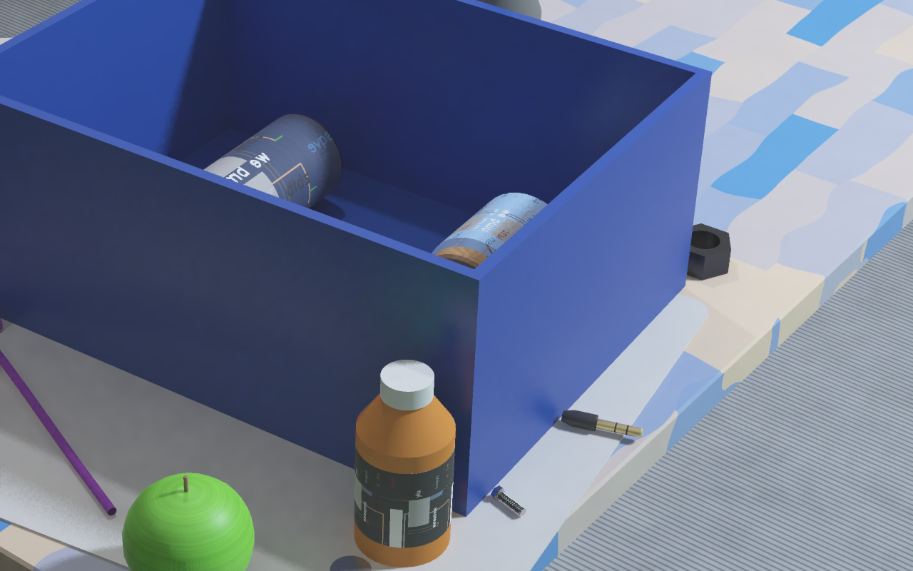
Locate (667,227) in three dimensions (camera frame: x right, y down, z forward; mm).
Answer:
(142, -39, 1341)

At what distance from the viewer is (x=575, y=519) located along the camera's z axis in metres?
1.215

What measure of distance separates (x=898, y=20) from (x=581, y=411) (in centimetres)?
68.0

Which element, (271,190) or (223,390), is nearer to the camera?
(223,390)

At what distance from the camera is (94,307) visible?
128.9 cm

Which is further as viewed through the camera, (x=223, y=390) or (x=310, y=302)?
(x=223, y=390)

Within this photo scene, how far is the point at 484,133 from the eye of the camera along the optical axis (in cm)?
143.3

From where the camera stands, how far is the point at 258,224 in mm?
1173

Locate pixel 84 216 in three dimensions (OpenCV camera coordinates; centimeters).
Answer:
(-23.3, -4.3, 125.2)

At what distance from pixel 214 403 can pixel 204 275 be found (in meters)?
0.096

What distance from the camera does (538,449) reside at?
125.3 cm

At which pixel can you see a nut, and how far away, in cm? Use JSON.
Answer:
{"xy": [708, 253], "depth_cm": 141.4}

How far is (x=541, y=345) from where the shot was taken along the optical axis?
1.212 m

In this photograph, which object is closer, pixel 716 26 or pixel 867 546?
pixel 716 26

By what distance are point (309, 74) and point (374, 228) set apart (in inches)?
5.26

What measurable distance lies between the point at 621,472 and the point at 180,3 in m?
0.488

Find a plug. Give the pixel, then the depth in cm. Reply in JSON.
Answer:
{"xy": [596, 422], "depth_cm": 126.5}

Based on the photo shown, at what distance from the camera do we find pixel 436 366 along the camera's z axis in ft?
3.772

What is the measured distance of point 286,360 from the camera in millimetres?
1215
